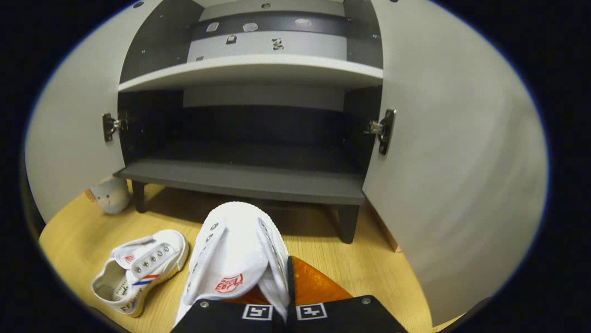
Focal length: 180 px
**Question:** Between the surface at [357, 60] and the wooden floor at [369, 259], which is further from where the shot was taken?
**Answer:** The surface at [357, 60]

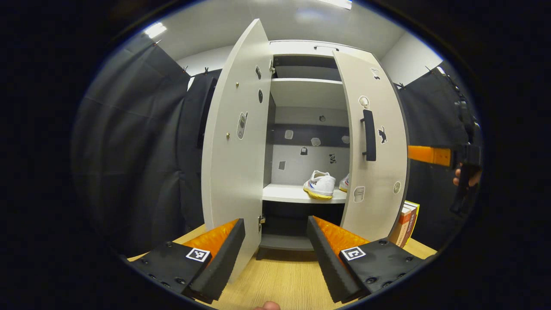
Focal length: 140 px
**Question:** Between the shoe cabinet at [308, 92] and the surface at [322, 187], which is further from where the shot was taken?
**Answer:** The shoe cabinet at [308, 92]

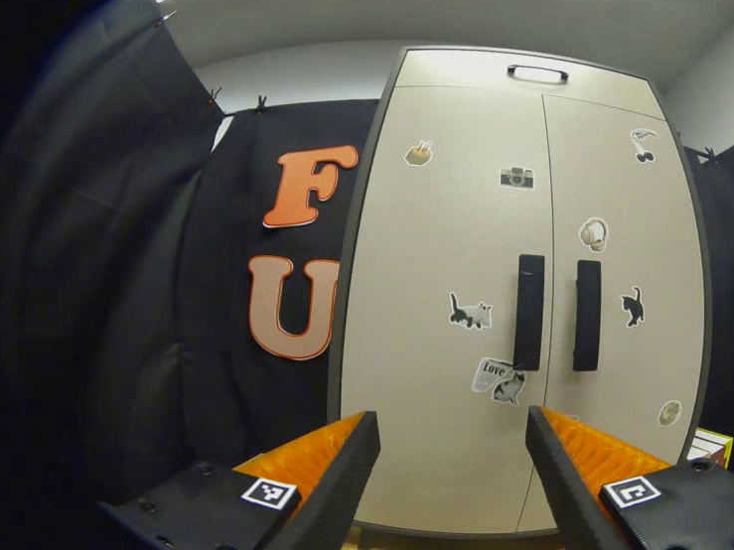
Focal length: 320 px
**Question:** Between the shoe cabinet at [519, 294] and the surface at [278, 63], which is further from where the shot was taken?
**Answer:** The surface at [278, 63]

